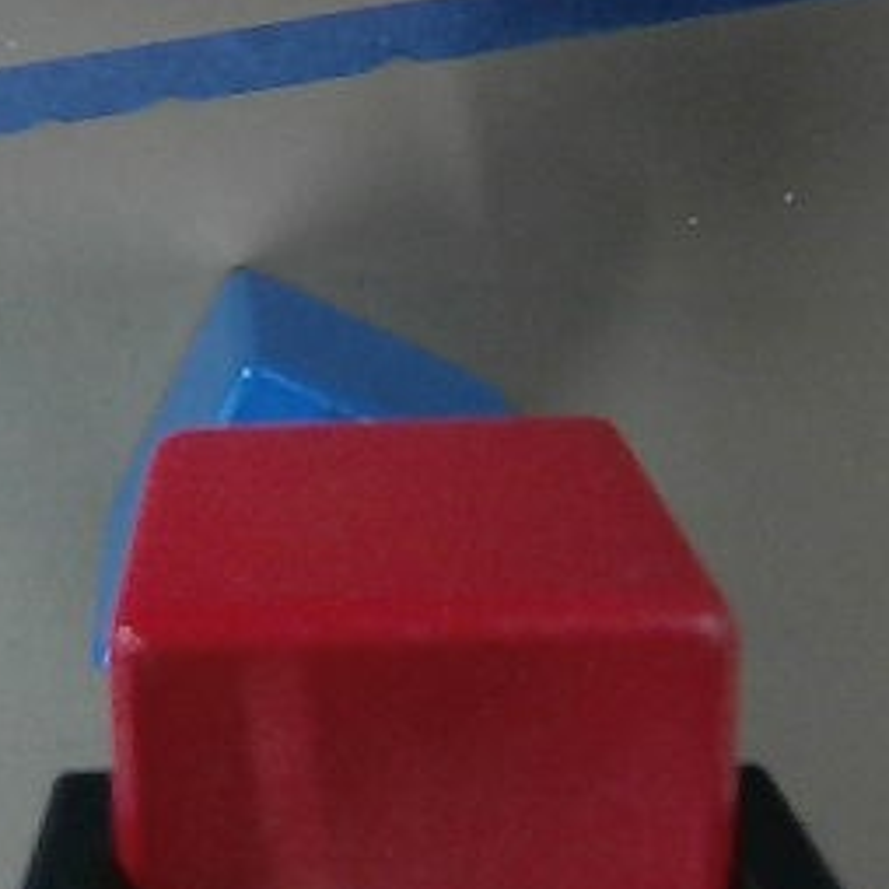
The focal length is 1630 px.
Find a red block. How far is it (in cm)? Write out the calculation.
Pixel: (425, 680)
Opposite edges: (117, 764), (733, 764)
Span in pixels = 733 - 117 = 616 px
Physical span: about 4.9 cm
Distance from the camera = focal length * physical span / span in pixels = 1630 * 4.9 / 616 = 13.0 cm
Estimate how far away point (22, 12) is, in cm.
24.5
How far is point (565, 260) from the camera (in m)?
0.260
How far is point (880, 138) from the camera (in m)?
0.258
